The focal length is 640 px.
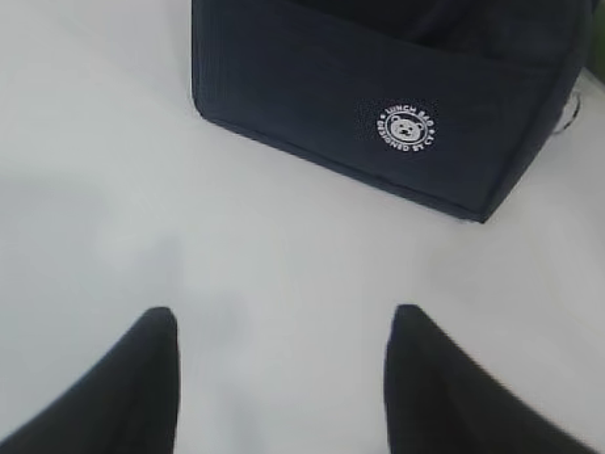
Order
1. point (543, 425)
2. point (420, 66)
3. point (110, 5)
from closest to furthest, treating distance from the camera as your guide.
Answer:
point (543, 425)
point (420, 66)
point (110, 5)

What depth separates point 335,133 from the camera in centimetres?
40.7

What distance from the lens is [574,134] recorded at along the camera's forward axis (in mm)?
481

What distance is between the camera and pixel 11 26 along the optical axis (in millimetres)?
490

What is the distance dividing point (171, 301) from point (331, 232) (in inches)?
4.30

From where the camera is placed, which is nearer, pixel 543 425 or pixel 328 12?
pixel 543 425

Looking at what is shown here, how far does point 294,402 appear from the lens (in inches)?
13.90

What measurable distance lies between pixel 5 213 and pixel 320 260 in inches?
7.83

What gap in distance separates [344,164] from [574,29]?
16.5 cm

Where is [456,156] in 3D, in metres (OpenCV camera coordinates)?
(0.091, -0.042, 0.386)

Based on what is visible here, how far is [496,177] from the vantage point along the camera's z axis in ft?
1.286

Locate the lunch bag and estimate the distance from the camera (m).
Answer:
(390, 32), 0.341 m

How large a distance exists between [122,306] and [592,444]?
26.4 cm

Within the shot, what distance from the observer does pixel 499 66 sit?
0.333 meters

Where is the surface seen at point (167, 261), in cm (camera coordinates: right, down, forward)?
(-8.2, 2.1, 39.1)

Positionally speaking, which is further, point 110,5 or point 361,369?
point 110,5

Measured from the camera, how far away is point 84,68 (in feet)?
1.548

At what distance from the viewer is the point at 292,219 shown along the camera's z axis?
416 millimetres
